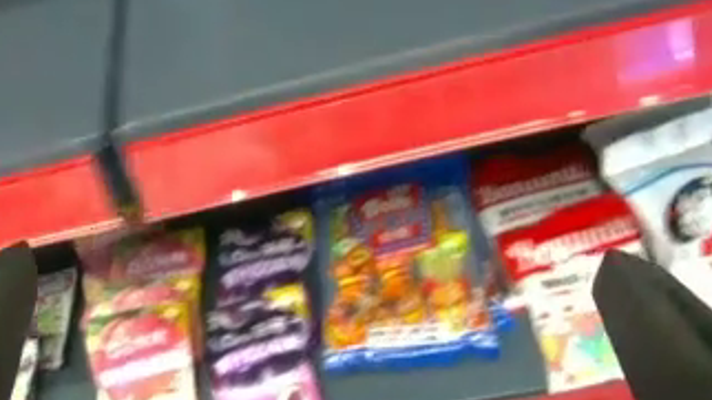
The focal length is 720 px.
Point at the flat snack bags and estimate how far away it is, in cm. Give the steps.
Pixel: (268, 314)
Edge pixels: (206, 327), (315, 320)
Apparent size = sqrt((315 - 206)**2 + (327 - 320)**2) = 109 px
Physical size ~ 11.4 cm
Depth = focal length * physical size / apparent size = 720 * 11.4 / 109 = 75.3 cm
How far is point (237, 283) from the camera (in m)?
0.761
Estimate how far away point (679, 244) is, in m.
0.627
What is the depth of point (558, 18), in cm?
30.4
